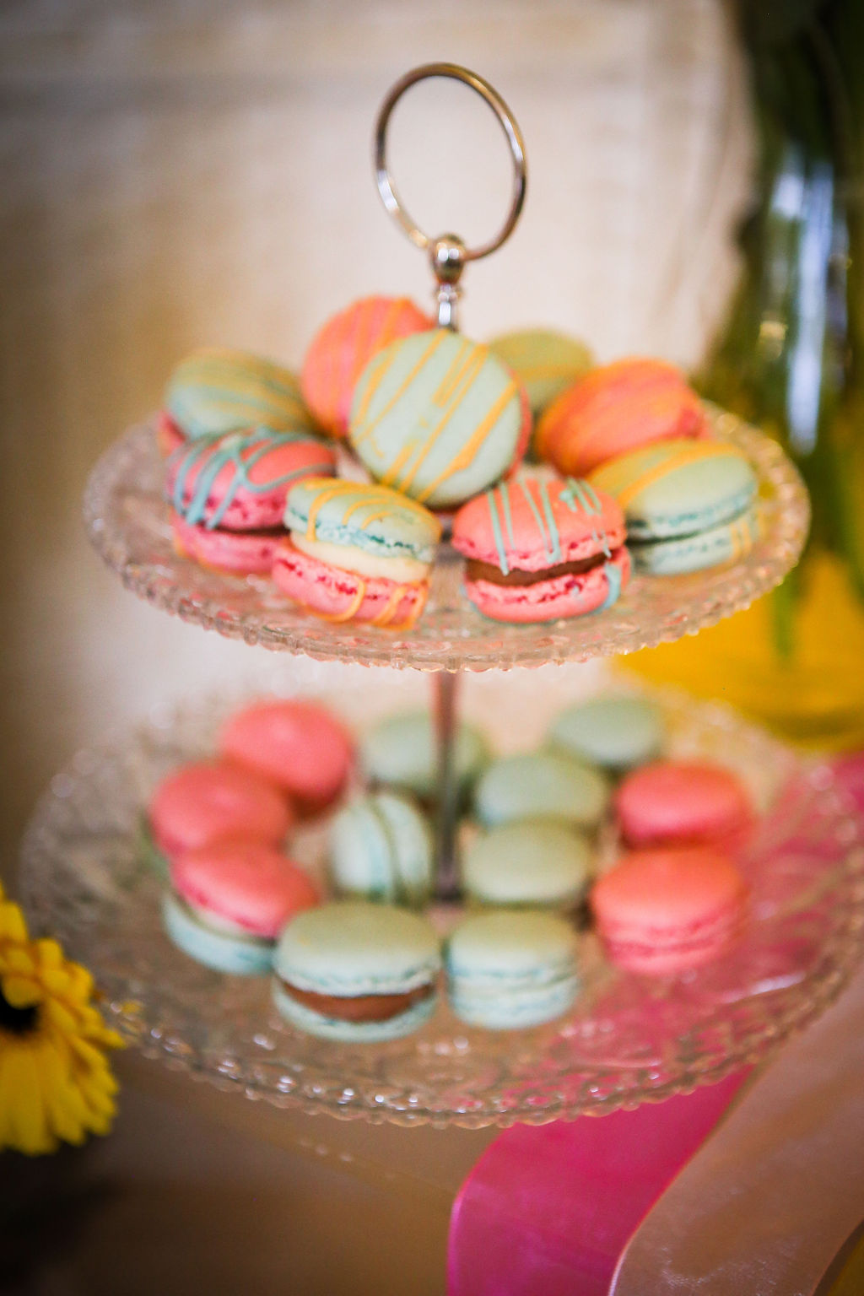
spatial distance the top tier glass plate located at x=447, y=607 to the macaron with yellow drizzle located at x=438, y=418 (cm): 5.2
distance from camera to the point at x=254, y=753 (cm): 64.5
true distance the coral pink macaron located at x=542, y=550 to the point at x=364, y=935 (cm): 12.0
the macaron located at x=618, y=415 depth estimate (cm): 55.0
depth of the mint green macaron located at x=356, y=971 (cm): 53.0
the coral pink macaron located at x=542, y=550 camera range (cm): 49.9
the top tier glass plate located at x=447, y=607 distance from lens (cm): 53.4
